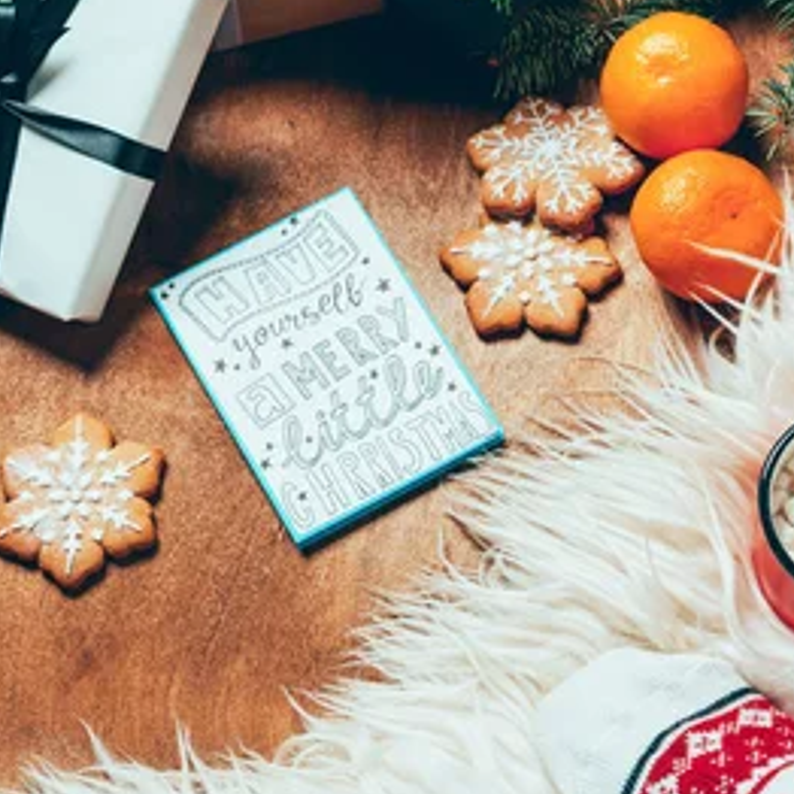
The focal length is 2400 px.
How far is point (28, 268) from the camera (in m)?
0.981
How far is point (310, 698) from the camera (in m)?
0.990
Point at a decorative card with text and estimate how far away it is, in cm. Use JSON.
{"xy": [325, 368], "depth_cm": 99.8}
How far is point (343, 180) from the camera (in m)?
1.026
